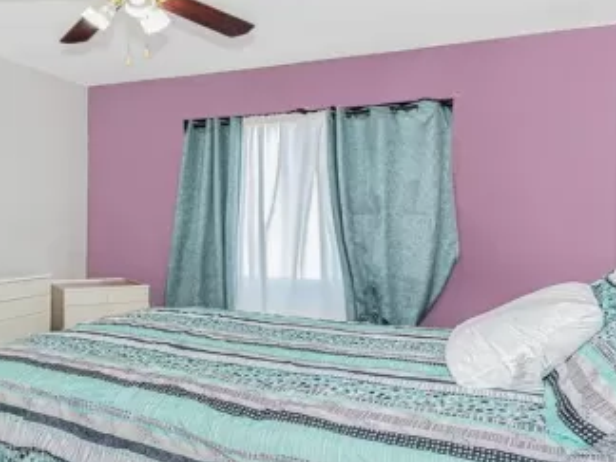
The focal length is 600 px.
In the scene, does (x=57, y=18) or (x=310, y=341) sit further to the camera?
(x=57, y=18)

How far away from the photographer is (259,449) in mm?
1627

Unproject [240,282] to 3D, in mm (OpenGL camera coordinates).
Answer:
(-538, -389, -4594)

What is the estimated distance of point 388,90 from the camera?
4.29 m

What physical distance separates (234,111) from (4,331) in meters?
2.31

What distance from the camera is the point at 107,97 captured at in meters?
4.83

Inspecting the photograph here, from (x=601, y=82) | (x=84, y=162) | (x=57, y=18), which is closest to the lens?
(x=57, y=18)

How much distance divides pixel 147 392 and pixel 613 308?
4.67ft

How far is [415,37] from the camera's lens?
13.1 feet

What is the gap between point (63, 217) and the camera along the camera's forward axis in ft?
15.2

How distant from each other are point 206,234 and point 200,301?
0.52m

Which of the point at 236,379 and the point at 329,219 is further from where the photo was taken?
the point at 329,219

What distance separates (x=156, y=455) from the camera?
169 cm

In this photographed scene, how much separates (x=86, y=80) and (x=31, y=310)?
2.07 metres

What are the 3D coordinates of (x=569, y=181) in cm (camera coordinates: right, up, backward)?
(145, 30, -405)

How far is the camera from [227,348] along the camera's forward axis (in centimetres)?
235

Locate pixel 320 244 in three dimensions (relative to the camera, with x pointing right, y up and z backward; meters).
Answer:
(0.05, -0.09, -4.45)

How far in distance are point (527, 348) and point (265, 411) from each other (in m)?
0.82

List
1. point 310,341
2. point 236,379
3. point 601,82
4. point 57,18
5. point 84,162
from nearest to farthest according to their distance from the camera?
point 236,379 < point 310,341 < point 57,18 < point 601,82 < point 84,162

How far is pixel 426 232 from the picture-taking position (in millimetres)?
4180

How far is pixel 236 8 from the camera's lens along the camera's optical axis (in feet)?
10.7

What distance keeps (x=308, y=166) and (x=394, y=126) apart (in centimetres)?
63

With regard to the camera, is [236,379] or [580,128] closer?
[236,379]
